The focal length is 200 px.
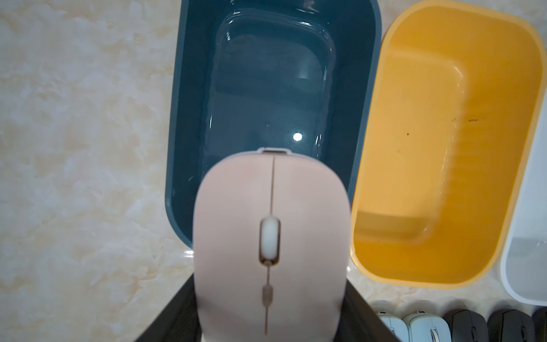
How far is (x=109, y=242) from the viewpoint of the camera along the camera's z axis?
23.1 centimetres

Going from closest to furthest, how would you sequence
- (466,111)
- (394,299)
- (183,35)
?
(183,35) → (466,111) → (394,299)

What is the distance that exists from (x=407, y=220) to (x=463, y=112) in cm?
14.0

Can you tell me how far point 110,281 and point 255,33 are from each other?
321 mm

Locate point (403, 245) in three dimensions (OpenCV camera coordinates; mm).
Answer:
(168, 89, 260)

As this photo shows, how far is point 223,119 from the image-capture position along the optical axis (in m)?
0.219

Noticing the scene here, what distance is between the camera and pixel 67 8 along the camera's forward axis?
19.5 cm

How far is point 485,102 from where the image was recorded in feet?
0.733

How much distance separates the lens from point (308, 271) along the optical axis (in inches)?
2.62

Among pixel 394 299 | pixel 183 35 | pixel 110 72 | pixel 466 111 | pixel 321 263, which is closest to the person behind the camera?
pixel 321 263

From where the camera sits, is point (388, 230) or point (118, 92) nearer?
point (118, 92)

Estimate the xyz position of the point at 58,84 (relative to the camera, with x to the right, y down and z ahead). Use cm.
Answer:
(-23.1, -8.7, 20.4)

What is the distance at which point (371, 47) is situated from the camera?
167 millimetres

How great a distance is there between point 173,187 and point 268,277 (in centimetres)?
13.2

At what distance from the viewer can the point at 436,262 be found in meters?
0.232

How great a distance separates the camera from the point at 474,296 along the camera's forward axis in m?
0.293

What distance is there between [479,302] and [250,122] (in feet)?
1.319

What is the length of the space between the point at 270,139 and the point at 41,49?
0.840 feet

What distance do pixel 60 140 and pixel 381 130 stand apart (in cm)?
36.6

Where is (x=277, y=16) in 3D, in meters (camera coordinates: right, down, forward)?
(0.004, -0.154, 0.207)

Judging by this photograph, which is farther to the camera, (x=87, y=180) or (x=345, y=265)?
(x=87, y=180)

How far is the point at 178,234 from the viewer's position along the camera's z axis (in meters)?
0.170

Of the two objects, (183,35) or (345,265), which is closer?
(345,265)
